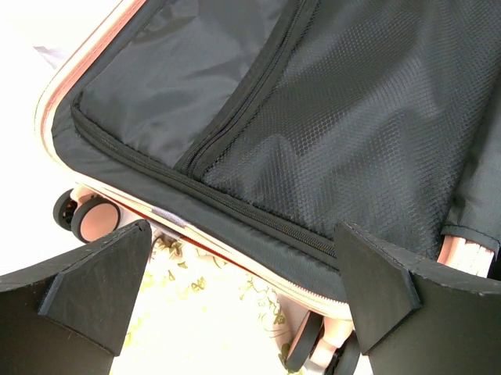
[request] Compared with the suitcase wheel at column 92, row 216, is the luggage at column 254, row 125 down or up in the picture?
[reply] Up
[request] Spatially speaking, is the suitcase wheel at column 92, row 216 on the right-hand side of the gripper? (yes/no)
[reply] No
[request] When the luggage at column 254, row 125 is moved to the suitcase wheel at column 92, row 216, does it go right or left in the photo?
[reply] Left
